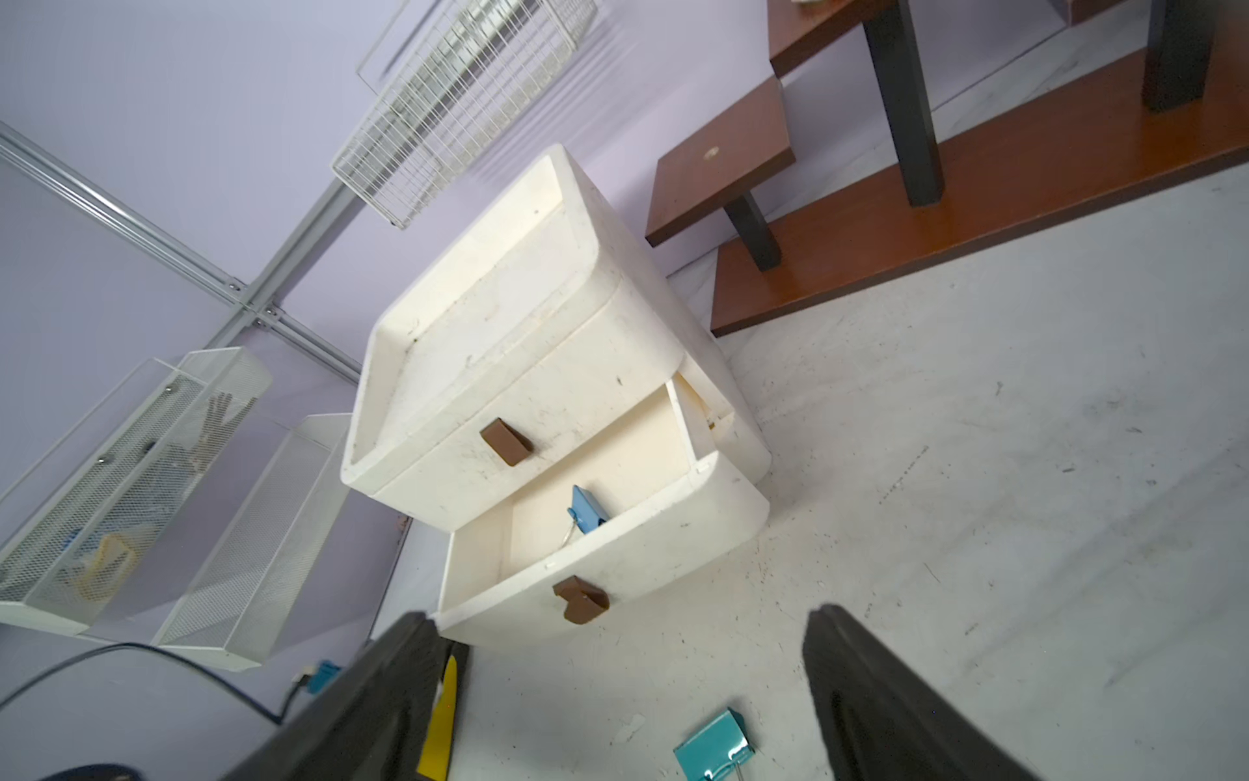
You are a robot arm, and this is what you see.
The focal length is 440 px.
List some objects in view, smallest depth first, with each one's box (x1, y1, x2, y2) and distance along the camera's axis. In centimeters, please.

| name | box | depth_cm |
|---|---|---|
| white drawer box | [342, 147, 770, 532] | 27.0 |
| white drawer box | [435, 376, 768, 648] | 27.0 |
| brown wooden shelf | [712, 20, 1249, 336] | 35.8 |
| blue object | [568, 485, 608, 534] | 39.4 |
| brown wooden shelf | [646, 77, 795, 246] | 40.4 |
| white wire basket | [155, 413, 351, 671] | 58.3 |

